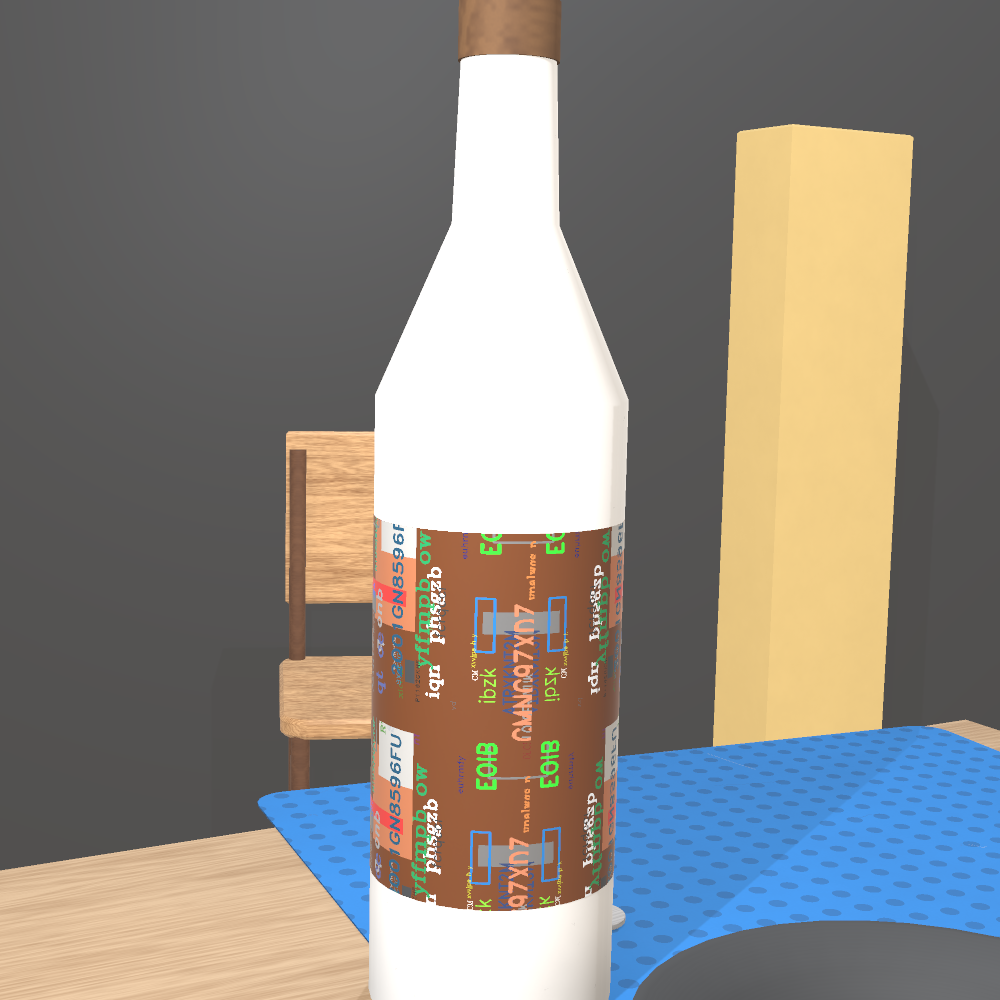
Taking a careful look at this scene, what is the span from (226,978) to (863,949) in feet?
0.66

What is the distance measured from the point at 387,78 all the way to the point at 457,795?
2.44 m

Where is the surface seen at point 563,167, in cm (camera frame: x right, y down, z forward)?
(11.4, -59.6, 280.1)

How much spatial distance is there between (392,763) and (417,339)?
12.4 cm

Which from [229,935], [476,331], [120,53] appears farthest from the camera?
[120,53]

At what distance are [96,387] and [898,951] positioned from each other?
7.939 ft

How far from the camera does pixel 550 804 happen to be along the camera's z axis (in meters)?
0.45

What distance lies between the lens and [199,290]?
2739mm

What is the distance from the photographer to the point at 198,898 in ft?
1.84

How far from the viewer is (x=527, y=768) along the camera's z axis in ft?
1.47

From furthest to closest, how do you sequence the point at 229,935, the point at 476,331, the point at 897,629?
the point at 897,629
the point at 229,935
the point at 476,331

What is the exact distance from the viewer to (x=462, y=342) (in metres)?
0.44

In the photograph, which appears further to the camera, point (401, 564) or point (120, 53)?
point (120, 53)

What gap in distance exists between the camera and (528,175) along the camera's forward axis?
448 mm

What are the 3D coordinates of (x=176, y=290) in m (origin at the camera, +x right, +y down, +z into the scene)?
(-0.566, -0.366, 2.733)

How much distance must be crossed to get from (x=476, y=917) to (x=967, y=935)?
15.9 cm

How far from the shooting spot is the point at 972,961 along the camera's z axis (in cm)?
48.2

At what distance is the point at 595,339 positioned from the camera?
1.490 feet

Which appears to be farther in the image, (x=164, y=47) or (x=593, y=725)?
(x=164, y=47)

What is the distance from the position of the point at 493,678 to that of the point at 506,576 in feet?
0.10

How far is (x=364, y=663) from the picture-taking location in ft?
8.71

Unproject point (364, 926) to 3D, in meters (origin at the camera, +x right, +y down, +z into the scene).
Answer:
(-0.047, 0.147, 0.538)
